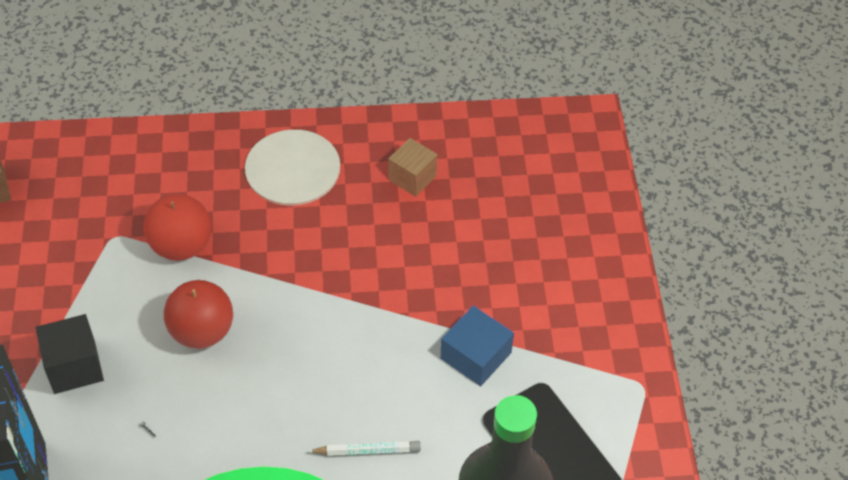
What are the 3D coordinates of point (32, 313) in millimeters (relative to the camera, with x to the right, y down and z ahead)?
(-398, 75, 1407)

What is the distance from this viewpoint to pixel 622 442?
1331mm

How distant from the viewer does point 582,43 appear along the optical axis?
2.930m

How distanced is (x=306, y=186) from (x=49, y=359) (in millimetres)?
341

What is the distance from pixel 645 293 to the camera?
4.702 ft

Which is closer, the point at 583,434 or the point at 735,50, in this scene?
the point at 583,434

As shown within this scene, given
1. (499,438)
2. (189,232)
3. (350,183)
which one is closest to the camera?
(499,438)

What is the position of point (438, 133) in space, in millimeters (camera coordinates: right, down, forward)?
(16, -120, 1556)

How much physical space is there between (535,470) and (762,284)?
1.607m

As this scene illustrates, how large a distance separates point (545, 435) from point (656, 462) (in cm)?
10.8

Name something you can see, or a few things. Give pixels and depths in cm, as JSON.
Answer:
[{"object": "block", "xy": [476, 345], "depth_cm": 134.8}, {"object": "cube", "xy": [412, 167], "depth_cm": 147.9}]

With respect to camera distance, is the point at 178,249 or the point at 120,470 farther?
the point at 178,249

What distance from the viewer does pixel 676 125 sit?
280.0 centimetres

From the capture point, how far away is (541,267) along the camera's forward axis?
1.450m

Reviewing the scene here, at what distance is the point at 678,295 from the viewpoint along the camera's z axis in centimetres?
255.6

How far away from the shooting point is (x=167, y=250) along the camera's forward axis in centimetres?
140.9

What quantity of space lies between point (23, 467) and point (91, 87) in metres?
1.774

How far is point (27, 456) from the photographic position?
1199 millimetres
